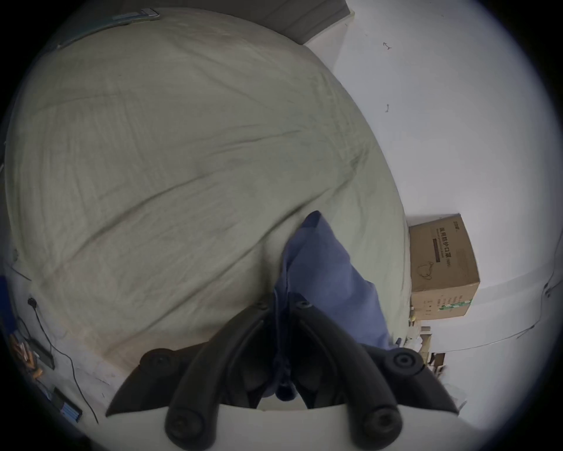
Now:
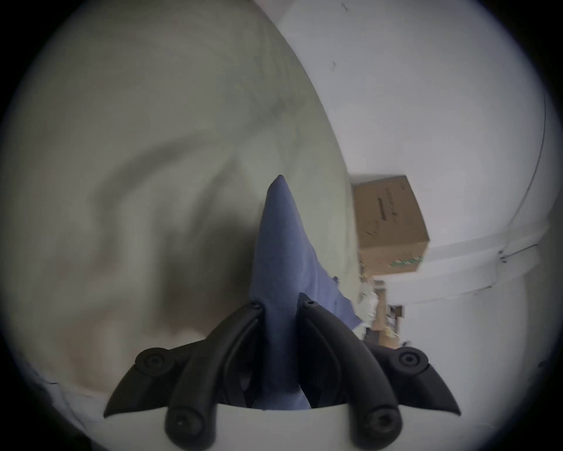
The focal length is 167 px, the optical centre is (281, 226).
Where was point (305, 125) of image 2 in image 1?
[370, 173]
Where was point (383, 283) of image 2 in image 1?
[429, 328]
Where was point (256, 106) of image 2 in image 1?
[338, 165]
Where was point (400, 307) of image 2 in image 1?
[443, 355]
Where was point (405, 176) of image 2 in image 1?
[459, 215]
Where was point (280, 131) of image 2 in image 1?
[356, 186]
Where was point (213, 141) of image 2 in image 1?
[319, 203]
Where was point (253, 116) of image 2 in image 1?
[338, 175]
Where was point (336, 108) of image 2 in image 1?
[392, 148]
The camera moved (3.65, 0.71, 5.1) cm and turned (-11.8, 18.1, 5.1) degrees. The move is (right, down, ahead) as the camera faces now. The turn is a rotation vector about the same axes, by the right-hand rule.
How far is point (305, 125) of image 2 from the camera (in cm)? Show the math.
Same point in image 1: (370, 173)
Lens distortion: too large to triangulate
Estimated depth: about 35.9 cm
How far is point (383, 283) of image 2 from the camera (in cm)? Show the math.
Same point in image 1: (429, 328)
Lens distortion: too large to triangulate
Estimated depth: about 245.6 cm
